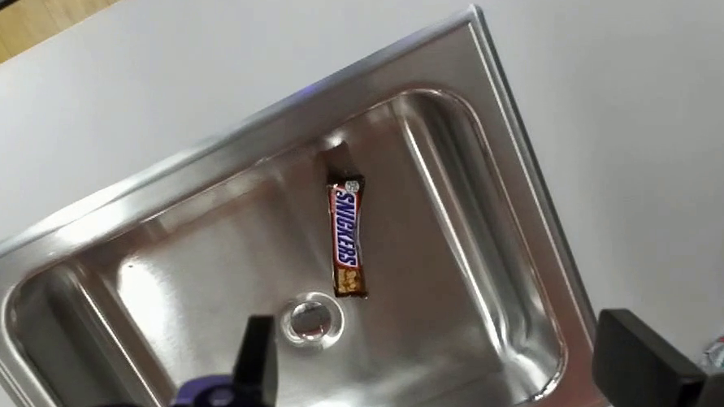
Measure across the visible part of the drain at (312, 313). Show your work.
Actual size ~ 6.0 cm
Endpoints: (311, 346), (313, 291)
Size in the image = sqrt((313 - 311)**2 + (346 - 291)**2) = 55 px
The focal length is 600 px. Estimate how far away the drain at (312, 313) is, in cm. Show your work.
Depth = focal length * actual size / size in the image = 600 * 6.0 / 55 = 65.5 cm
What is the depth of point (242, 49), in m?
0.44
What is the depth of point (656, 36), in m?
0.48
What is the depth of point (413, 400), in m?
0.64
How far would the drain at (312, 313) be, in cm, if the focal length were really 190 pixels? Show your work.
Depth = focal length * actual size / size in the image = 190 * 6.0 / 55 = 20.7 cm
